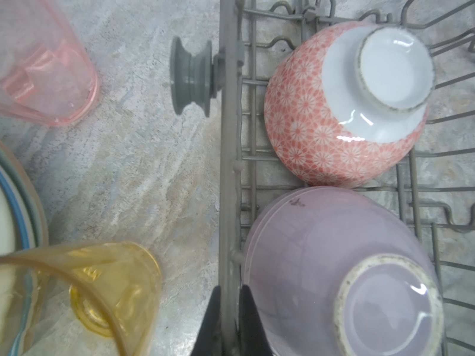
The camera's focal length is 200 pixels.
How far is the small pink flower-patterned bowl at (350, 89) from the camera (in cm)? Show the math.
Physical span ≈ 9.4 cm
Edge pixels: (301, 44), (401, 158)
Apparent span = sqrt((401 - 301)^2 + (158 - 44)^2) = 152 px
Depth = focal length * physical span / apparent span = 200 * 9.4 / 152 = 12.4 cm
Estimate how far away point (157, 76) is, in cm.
16.5
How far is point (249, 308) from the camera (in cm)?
7.7
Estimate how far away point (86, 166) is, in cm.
15.4
